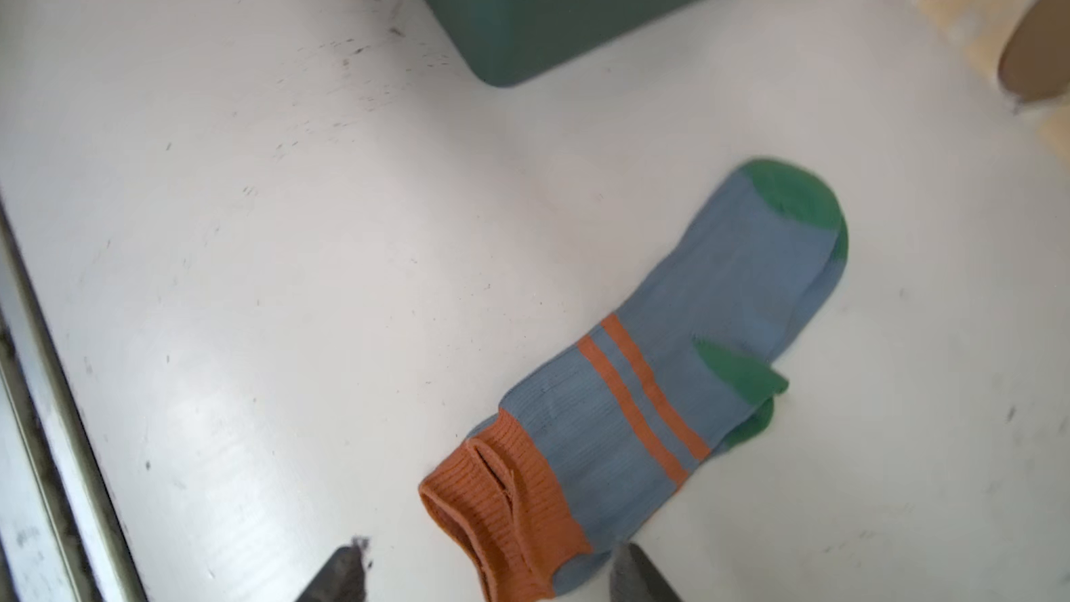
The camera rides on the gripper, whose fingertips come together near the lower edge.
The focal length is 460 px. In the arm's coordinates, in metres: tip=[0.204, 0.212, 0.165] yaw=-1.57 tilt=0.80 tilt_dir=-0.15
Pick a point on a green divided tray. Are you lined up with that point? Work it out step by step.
Green divided tray: at (527, 11)
Spot straight below the gripper: (435, 514)
Offset right in the image ≈ 0.042 m
Offset up in the image ≈ 0.254 m
Image right, in the arm's axes = (cos(yaw), sin(yaw)) = (cos(-1.57), sin(-1.57)) = (0.001, -1.000)
Image up, in the arm's axes = (-sin(yaw), cos(yaw)) = (1.000, 0.001)
Move = offset right × image right + offset up × image up = 0.042 × (0.001, -1.000) + 0.254 × (1.000, 0.001) = (0.254, -0.042) m
Goal = tip + move = (0.204, 0.212) + (0.254, -0.042) = (0.458, 0.170) m
Length of the move = √(0.254² + (-0.042)²) = 0.257 m
Lined up (within 0.02 m)? 0.257 ≥ 0.02, so no
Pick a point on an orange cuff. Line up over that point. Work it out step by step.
Orange cuff: at (491, 494)
Spot straight below the gripper: (435, 514)
Offset right in the image ≈ 0.030 m
Offset up in the image ≈ 0.009 m
Image right, in the arm's axes = (cos(yaw), sin(yaw)) = (cos(-1.57), sin(-1.57)) = (0.001, -1.000)
Image up, in the arm's axes = (-sin(yaw), cos(yaw)) = (1.000, 0.001)
Move = offset right × image right + offset up × image up = 0.030 × (0.001, -1.000) + 0.009 × (1.000, 0.001) = (0.009, -0.030) m
Goal = tip + move = (0.204, 0.212) + (0.009, -0.030) = (0.213, 0.182) m
Length of the move = √(0.009² + (-0.030)²) = 0.031 m
Lined up already (within 0.02 m)? 0.031 ≥ 0.02, so no
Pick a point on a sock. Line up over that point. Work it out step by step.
Sock: at (600, 434)
Spot straight below the gripper: (435, 514)
Offset right in the image ≈ 0.091 m
Offset up in the image ≈ 0.038 m
Image right, in the arm's axes = (cos(yaw), sin(yaw)) = (cos(-1.57), sin(-1.57)) = (0.001, -1.000)
Image up, in the arm's axes = (-sin(yaw), cos(yaw)) = (1.000, 0.001)
Move = offset right × image right + offset up × image up = 0.091 × (0.001, -1.000) + 0.038 × (1.000, 0.001) = (0.038, -0.091) m
Goal = tip + move = (0.204, 0.212) + (0.038, -0.091) = (0.242, 0.121) m
Length of the move = √(0.038² + (-0.091)²) = 0.099 m
Lined up already (within 0.02 m)? 0.099 ≥ 0.02, so no
